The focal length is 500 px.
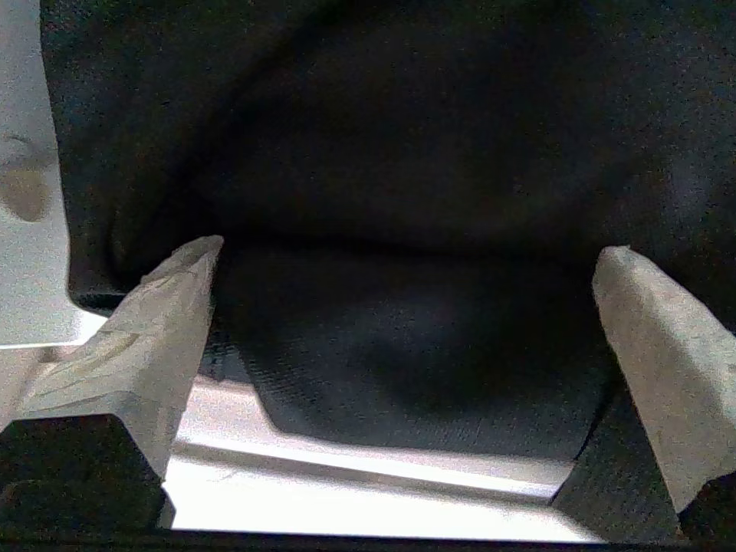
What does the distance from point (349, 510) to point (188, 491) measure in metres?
0.057

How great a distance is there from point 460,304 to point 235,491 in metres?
0.112

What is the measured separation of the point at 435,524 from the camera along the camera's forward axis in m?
0.172

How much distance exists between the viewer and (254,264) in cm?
11.2

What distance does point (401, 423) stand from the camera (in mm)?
115

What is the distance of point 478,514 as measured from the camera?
6.77 inches

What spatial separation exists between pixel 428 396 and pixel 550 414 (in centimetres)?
2.9

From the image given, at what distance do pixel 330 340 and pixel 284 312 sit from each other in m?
0.012

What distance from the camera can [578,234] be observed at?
0.370 feet

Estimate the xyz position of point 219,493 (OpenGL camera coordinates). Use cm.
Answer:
(-5.2, -7.6, -17.2)

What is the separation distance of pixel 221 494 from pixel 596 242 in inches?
5.72

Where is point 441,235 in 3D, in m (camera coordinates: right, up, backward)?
(0.017, 0.009, -0.113)

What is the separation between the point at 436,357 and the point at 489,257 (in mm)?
26

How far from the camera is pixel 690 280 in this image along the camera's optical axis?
0.102m

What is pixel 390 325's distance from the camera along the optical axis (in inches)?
4.46

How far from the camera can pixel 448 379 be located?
0.116 metres

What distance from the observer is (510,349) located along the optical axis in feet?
0.379

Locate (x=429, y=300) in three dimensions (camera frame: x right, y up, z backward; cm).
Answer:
(1.4, -0.6, -11.4)
